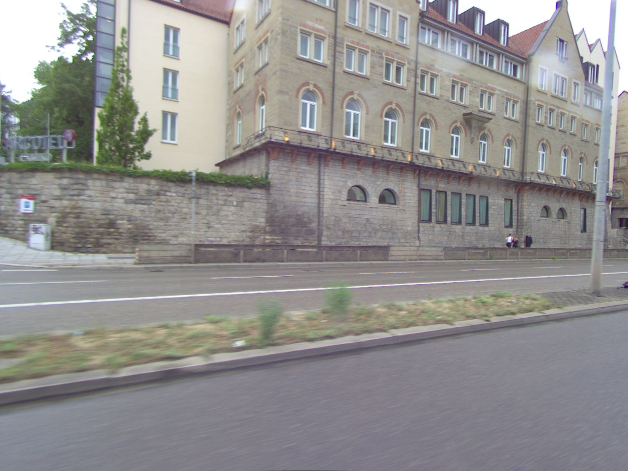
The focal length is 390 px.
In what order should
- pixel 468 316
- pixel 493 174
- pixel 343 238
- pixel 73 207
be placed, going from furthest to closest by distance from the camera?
pixel 493 174 → pixel 343 238 → pixel 73 207 → pixel 468 316

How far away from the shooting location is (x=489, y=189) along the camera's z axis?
104 ft

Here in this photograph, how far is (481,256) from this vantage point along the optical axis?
24647mm

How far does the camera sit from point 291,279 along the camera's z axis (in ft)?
39.2

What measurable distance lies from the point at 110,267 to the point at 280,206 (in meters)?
10.2

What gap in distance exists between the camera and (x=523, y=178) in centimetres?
3321

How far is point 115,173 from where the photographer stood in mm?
17947

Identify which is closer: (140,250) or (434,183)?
(140,250)

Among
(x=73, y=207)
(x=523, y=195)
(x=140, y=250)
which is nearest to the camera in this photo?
(x=140, y=250)

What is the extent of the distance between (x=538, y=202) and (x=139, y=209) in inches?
1272

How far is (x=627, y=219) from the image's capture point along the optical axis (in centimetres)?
4786

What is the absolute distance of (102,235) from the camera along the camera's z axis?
17672 millimetres

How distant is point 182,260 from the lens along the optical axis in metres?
15.6

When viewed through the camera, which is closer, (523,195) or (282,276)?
(282,276)

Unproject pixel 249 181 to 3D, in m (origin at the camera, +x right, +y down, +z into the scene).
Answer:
(-3.58, -2.88, 21.30)

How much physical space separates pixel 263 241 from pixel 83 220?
8139mm

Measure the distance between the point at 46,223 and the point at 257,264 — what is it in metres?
9.74

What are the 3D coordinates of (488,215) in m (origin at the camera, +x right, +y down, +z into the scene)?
(14.29, -1.54, 31.75)

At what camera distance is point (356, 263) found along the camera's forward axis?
18.7 metres

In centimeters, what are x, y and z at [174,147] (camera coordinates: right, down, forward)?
(-1043, -632, 2890)

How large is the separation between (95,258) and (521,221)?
31.9 meters

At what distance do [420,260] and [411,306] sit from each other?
1541cm
